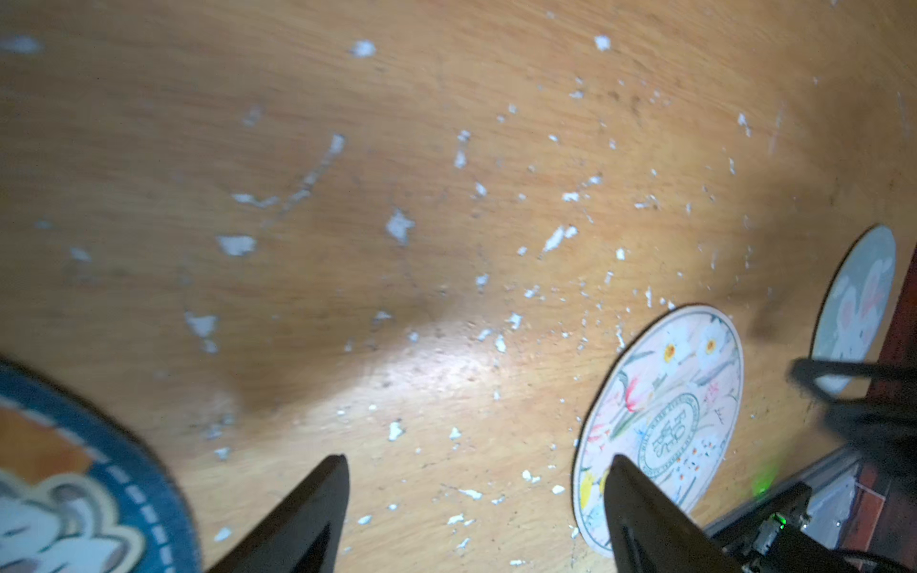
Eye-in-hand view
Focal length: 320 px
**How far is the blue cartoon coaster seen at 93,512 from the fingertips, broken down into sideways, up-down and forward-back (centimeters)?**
Left 11 cm, down 1 cm and back 1 cm

